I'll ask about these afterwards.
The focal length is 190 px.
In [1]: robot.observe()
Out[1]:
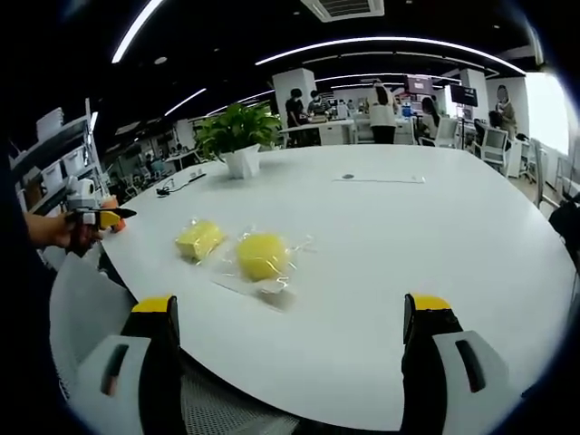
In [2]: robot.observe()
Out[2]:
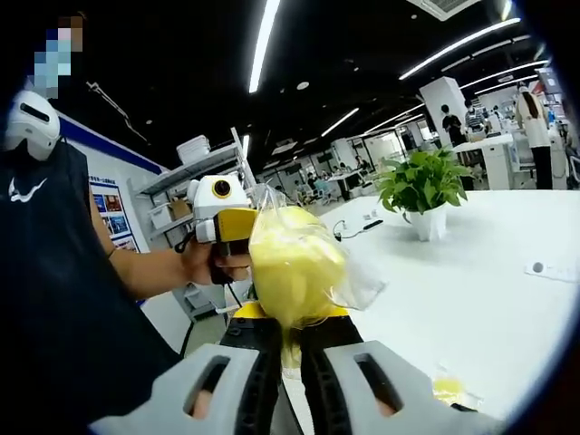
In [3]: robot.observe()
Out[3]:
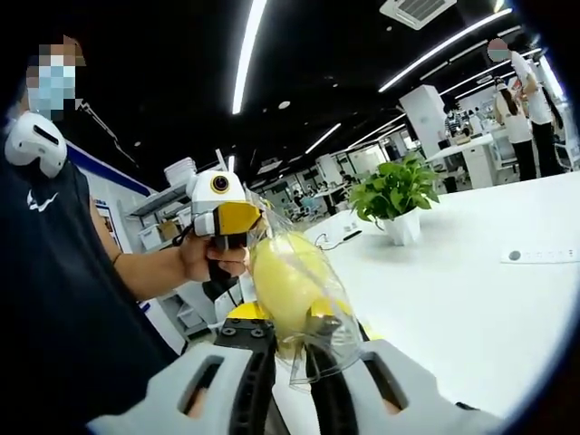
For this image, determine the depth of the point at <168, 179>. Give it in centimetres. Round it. The z-distance from the camera to the point at <168, 179> is 199 cm.
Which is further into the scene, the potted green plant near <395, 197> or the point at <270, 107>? Of the pair the potted green plant near <395, 197> and the point at <270, 107>, the one farther out is the point at <270, 107>.
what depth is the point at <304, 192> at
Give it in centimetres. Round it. The point at <304, 192> lies at roughly 609 cm from the camera.
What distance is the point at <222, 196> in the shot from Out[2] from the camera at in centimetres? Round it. The point at <222, 196> in the shot from Out[2] lies at roughly 23 cm from the camera.
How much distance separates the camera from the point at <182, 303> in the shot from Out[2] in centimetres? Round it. The distance between the lens and the point at <182, 303> in the shot from Out[2] is 199 cm.
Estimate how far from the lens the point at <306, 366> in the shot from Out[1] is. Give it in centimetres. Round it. The point at <306, 366> in the shot from Out[1] is at a depth of 15 cm.
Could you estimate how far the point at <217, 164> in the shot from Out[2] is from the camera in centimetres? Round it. The camera's distance to the point at <217, 164> in the shot from Out[2] comes out to 233 cm.
